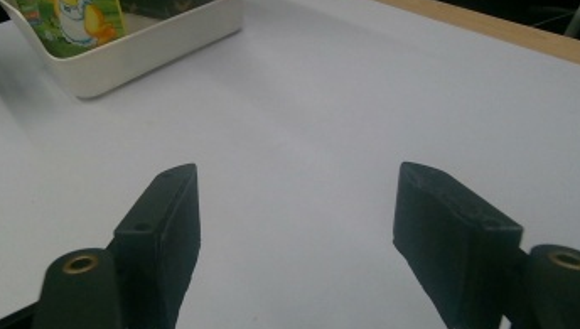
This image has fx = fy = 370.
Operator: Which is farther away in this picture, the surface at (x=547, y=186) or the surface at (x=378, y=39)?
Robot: the surface at (x=378, y=39)
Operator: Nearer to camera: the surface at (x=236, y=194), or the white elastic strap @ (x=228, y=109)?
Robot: not in the image
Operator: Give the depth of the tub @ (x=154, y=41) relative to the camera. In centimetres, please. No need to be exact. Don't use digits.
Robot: thirty-six centimetres
